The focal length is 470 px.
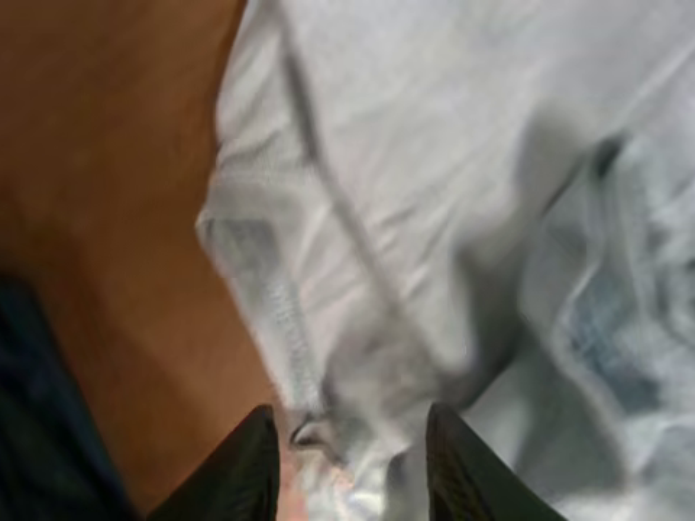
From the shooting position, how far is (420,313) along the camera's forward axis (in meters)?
0.162

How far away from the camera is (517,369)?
0.505ft

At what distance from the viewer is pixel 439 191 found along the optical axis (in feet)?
0.491

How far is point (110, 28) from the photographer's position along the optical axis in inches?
7.07

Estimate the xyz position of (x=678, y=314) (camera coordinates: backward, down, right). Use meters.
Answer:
(-0.135, 0.016, 0.097)

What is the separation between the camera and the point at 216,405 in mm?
205

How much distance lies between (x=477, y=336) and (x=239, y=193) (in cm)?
9.9

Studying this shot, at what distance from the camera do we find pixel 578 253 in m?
0.140

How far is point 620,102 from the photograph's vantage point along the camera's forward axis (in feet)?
0.420

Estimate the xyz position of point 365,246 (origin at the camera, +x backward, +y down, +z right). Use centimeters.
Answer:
(-16.3, -0.5, 0.6)

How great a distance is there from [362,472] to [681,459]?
0.359 feet

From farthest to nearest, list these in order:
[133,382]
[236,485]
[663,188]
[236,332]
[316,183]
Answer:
[133,382], [236,332], [316,183], [663,188], [236,485]

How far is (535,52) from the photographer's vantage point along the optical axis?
0.435 ft

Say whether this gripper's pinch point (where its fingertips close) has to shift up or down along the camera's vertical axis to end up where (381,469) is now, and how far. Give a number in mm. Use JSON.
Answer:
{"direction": "down", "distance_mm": 48}

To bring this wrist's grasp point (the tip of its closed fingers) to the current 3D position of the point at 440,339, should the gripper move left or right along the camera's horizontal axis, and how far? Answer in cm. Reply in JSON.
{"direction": "right", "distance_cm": 3.1}

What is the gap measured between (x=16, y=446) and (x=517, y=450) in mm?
200

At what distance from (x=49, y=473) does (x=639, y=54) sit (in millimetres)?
267

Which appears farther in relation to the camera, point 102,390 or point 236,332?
point 102,390

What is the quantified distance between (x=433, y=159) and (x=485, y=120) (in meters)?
0.019

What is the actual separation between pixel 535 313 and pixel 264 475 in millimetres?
101

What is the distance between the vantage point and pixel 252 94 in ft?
0.541

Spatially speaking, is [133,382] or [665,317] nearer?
[665,317]

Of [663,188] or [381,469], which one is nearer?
[663,188]

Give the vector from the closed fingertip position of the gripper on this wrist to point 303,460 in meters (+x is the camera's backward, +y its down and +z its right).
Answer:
(-0.100, 0.049, -0.019)

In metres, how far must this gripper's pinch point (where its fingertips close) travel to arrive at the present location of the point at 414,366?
0.076

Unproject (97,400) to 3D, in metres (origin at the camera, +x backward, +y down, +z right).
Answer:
(-0.229, 0.068, -0.121)

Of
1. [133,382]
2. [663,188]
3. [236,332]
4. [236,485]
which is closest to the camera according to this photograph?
[236,485]
